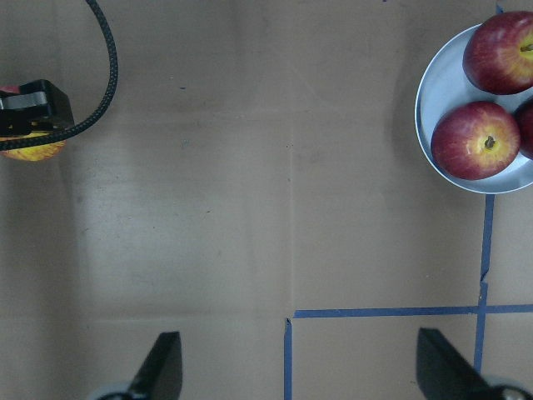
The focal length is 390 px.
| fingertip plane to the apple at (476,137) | 22.2 cm |
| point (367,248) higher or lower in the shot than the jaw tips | higher |
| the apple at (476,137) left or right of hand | right |
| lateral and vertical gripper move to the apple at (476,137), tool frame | right 18.6 cm, up 9.7 cm |
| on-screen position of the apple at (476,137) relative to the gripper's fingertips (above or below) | above |
